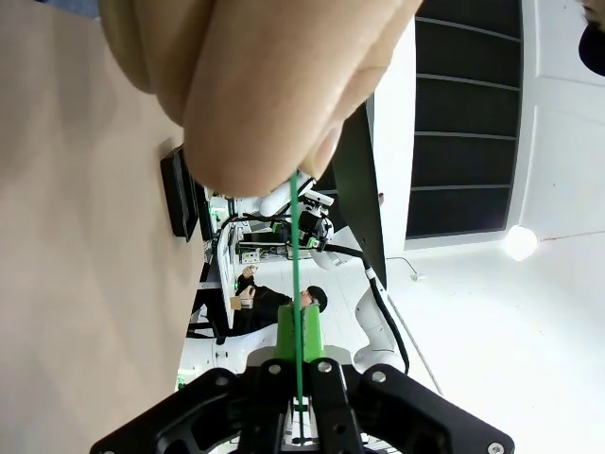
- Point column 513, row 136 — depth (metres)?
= 5.01
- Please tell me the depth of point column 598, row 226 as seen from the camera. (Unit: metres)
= 3.60
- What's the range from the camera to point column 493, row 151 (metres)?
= 5.08
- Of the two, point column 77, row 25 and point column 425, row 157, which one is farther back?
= point column 425, row 157
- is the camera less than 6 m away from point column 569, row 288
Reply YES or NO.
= YES
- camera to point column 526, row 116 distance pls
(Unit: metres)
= 4.74
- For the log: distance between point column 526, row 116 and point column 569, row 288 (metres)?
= 2.94
